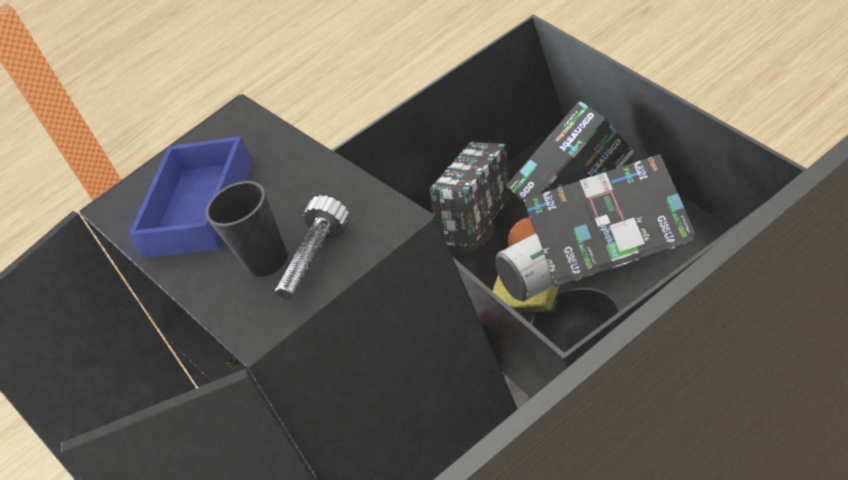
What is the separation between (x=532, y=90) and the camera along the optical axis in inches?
84.43

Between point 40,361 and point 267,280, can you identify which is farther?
point 40,361

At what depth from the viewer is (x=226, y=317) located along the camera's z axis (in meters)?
1.42

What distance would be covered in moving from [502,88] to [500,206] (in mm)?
199

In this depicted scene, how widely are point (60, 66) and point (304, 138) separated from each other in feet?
10.94

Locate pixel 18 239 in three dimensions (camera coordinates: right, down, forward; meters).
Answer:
(-1.233, -0.002, 4.017)

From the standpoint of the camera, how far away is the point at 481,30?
4.03 meters

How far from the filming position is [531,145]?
7.209 feet

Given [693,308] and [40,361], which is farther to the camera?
[40,361]

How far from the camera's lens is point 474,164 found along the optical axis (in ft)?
6.53

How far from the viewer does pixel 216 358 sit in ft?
5.66

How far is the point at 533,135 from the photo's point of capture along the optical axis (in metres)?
2.19

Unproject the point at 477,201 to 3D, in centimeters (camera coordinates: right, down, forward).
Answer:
(7.9, -5.7, 195.3)

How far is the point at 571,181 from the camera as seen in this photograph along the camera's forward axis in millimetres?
1916

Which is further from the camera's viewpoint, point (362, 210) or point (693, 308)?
point (362, 210)

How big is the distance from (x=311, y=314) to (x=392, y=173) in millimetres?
714

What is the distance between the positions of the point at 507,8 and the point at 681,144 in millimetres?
2252

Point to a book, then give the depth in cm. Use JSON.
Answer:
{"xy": [609, 220], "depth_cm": 175.8}

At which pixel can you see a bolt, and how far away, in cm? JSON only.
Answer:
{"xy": [321, 227], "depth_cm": 143.0}
